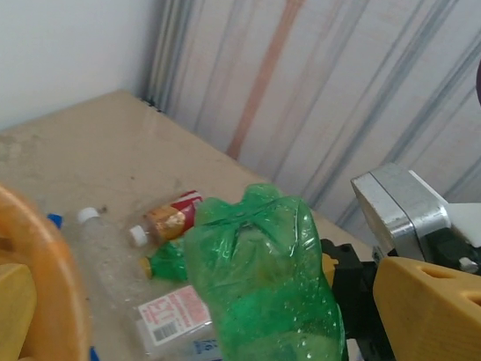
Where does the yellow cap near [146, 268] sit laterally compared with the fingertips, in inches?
left 2.9 in
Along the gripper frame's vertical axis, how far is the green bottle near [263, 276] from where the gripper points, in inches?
down 1.5 in
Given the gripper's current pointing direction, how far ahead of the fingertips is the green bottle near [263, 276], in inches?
1.4 in
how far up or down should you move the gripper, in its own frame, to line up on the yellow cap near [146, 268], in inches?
down 11.2 in
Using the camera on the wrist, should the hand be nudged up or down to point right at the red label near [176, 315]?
down
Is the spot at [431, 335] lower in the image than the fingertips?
yes
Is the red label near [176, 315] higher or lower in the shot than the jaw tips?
lower
